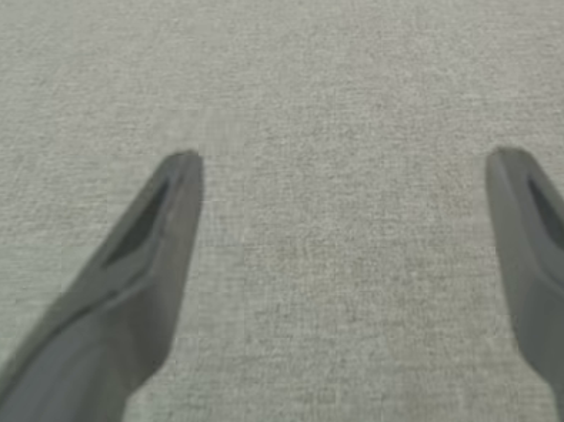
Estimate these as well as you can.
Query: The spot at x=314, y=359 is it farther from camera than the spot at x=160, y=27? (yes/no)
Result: No.
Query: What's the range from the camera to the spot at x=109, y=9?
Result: 36.0 cm.
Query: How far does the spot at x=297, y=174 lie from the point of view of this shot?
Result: 23.7 cm.
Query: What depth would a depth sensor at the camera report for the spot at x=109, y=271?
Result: 8.9 cm.
